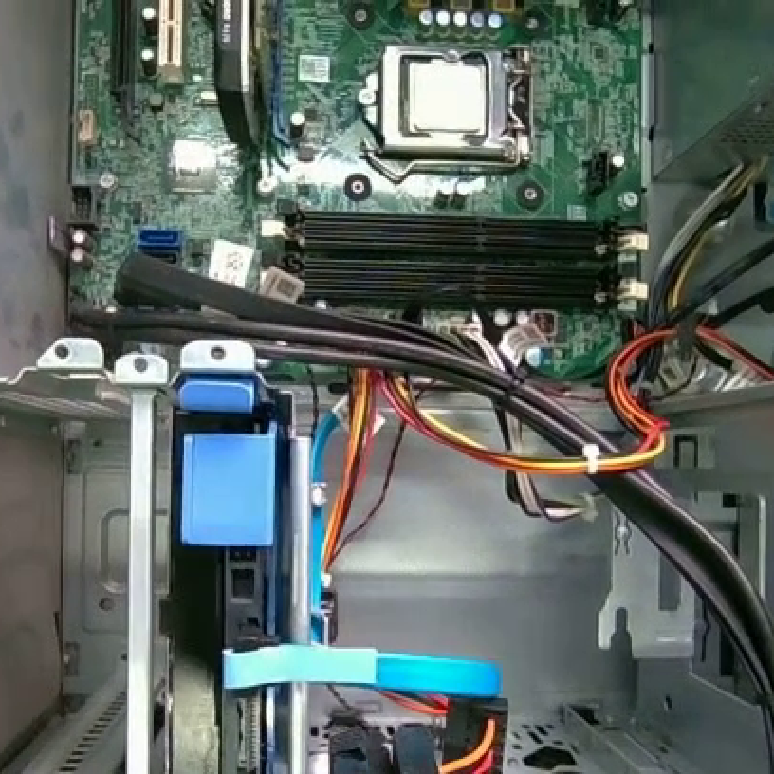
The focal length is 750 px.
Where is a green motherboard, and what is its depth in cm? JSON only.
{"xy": [156, 162], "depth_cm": 31.7}
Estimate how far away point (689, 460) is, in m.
0.29
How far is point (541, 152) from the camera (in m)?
0.33
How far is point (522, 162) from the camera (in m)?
0.32
